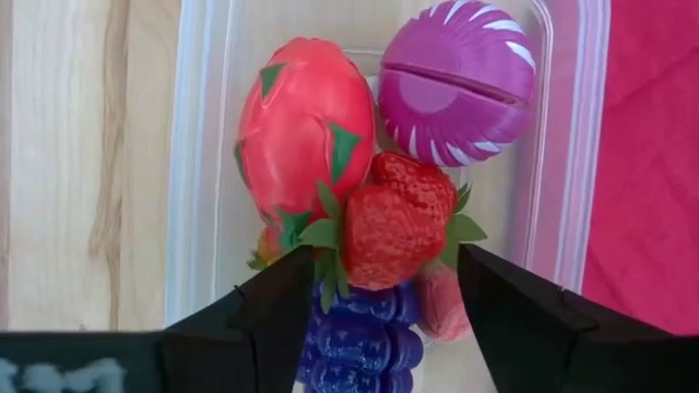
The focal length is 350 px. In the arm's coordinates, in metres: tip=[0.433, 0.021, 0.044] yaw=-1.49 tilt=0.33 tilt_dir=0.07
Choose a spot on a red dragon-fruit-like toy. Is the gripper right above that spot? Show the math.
Red dragon-fruit-like toy: pixel (300, 120)
Spot straight below the gripper: (385, 258)
Offset right in the picture ≈ -0.026 m
Offset up in the picture ≈ 0.042 m
Picture right, in the arm's axes = (cos(yaw), sin(yaw)) = (cos(-1.49), sin(-1.49)) = (0.081, -0.997)
Picture up, in the arm's axes = (-sin(yaw), cos(yaw)) = (0.997, 0.081)
Move = offset right * picture right + offset up * picture up = -0.026 * (0.081, -0.997) + 0.042 * (0.997, 0.081) = (0.040, 0.029) m
Target = tip + move = (0.433, 0.021) + (0.040, 0.029) = (0.473, 0.050) m
Distance to move = sqrt(0.040^2 + 0.029^2) = 0.049 m
Lined up (within 0.02 m)? 0.049 >= 0.02, so no
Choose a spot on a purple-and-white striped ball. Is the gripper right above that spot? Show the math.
Purple-and-white striped ball: pixel (457, 81)
Spot straight below the gripper: (385, 258)
Offset right in the picture ≈ 0.023 m
Offset up in the picture ≈ 0.055 m
Picture right, in the arm's axes = (cos(yaw), sin(yaw)) = (cos(-1.49), sin(-1.49)) = (0.081, -0.997)
Picture up, in the arm's axes = (-sin(yaw), cos(yaw)) = (0.997, 0.081)
Move = offset right * picture right + offset up * picture up = 0.023 * (0.081, -0.997) + 0.055 * (0.997, 0.081) = (0.057, -0.018) m
Target = tip + move = (0.433, 0.021) + (0.057, -0.018) = (0.490, 0.003) m
Distance to move = sqrt(0.057^2 + (-0.018)^2) = 0.060 m
Lined up (within 0.02 m)? 0.060 >= 0.02, so no
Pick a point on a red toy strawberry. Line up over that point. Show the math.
Red toy strawberry: pixel (390, 227)
Spot straight below the gripper: (385, 258)
Offset right in the picture ≈ 0.002 m
Offset up in the picture ≈ 0.010 m
Picture right, in the arm's axes = (cos(yaw), sin(yaw)) = (cos(-1.49), sin(-1.49)) = (0.081, -0.997)
Picture up, in the arm's axes = (-sin(yaw), cos(yaw)) = (0.997, 0.081)
Move = offset right * picture right + offset up * picture up = 0.002 * (0.081, -0.997) + 0.010 * (0.997, 0.081) = (0.010, -0.001) m
Target = tip + move = (0.433, 0.021) + (0.010, -0.001) = (0.443, 0.020) m
Distance to move = sqrt(0.010^2 + (-0.001)^2) = 0.010 m
Lined up before the move (within 0.02 m)? 0.010 < 0.02, so yes
